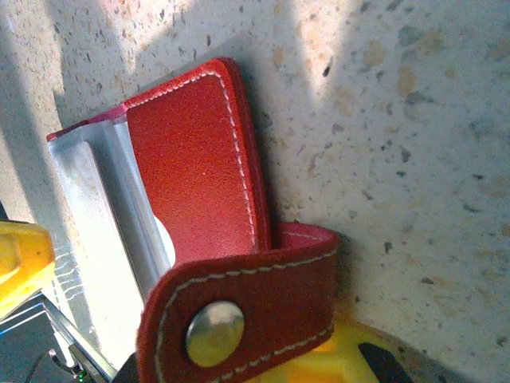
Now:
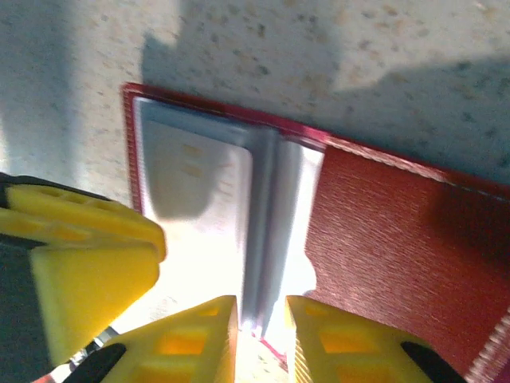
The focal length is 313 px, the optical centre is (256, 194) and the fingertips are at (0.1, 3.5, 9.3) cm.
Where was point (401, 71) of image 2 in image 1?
[144, 40]
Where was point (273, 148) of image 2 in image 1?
[111, 136]
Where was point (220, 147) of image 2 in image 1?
[77, 149]
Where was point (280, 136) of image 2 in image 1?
[110, 123]
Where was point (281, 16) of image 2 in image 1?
[90, 40]
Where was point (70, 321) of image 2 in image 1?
out of view
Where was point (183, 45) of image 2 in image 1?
[68, 93]
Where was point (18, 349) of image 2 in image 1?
out of view
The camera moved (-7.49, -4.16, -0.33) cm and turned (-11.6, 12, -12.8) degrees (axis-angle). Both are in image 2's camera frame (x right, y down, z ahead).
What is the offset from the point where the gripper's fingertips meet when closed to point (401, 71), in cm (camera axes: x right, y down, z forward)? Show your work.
In image 1: (144, 40)
Lens distortion: small
With the camera's turn undone = (144, 40) rotated by (11.6, -12, 12.8) degrees = (95, -107)
Shift in x = 95 - 401 = -306 px
Pixels from centre = 95 - 256 = -161 px
Depth = (focal length * move right - pixels from centre * move ahead) / shift = (313 * (-7.49) - (-161) * (-0.33)) / (-306) = (-2344.37 - 53.13) / (-306) = -2397.5 / (-306) = 7.8 cm
Right of the camera = (x - centre x) * depth / focal length = (401 - 256) * 7.8 / 313 = 3.6 cm
Down from the camera = (y - centre y) * depth / focal length = (71 - 194) * 7.8 / 313 = -3.1 cm
From the fingertips = (right, down, depth) - fingertips = (3.6, -3.1, 7.8) - (0.1, 3.5, 9.3) = (3.5, -6.6, -1.5) cm
Would closing now pinch that exact spot? no
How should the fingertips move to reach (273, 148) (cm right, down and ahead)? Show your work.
In image 1: (111, 136)
Lens distortion: small
With the camera's turn undone = (111, 136) rotated by (11.6, -12, 12.8) degrees = (35, 7)
Shift in x = 35 - 273 = -238 px
Pixels from centre = 35 - 256 = -221 px
Depth = (focal length * move right - pixels from centre * move ahead) / shift = (313 * (-7.49) - (-221) * (-0.33)) / (-238) = (-2344.37 - 72.93) / (-238) = -2417.3 / (-238) = 10.2 cm
Right of the camera = (x - centre x) * depth / focal length = (273 - 256) * 10.2 / 313 = 0.6 cm
Down from the camera = (y - centre y) * depth / focal length = (148 - 194) * 10.2 / 313 = -1.5 cm
From the fingertips = (right, down, depth) - fingertips = (0.6, -1.5, 10.2) - (0.1, 3.5, 9.3) = (0.5, -5.0, 0.9) cm
Would closing now pinch that exact spot? no
